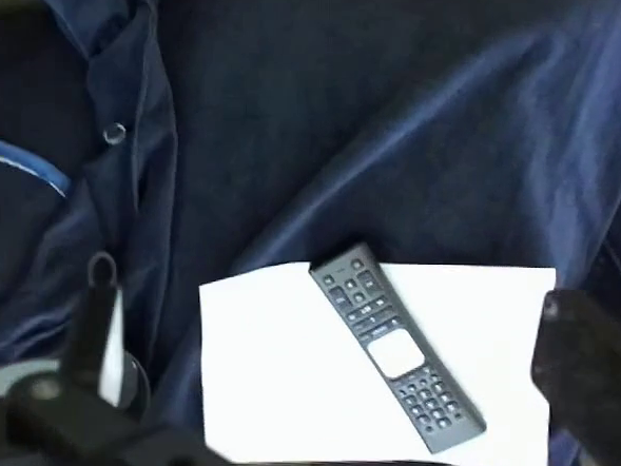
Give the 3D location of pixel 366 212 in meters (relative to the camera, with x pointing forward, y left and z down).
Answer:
(0.638, -0.043, -0.016)

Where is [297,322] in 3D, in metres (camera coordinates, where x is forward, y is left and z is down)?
(0.653, 0.012, 0.075)

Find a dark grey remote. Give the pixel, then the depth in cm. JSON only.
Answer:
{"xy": [415, 399], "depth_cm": 64.2}

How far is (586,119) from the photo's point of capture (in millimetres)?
653

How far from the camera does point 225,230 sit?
64.9cm

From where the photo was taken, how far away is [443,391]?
0.640 m

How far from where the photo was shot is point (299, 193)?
628mm

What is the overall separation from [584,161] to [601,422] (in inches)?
21.79

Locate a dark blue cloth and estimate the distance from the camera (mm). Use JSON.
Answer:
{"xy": [406, 93], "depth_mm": 613}

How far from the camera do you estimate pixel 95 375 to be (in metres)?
0.121

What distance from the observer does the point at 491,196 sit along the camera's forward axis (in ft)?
2.070

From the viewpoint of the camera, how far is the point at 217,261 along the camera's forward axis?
65.2cm

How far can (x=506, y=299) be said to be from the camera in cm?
63.3

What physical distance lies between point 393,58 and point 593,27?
0.148 metres

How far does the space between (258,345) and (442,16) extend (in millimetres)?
300

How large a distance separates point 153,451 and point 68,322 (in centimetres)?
58.4
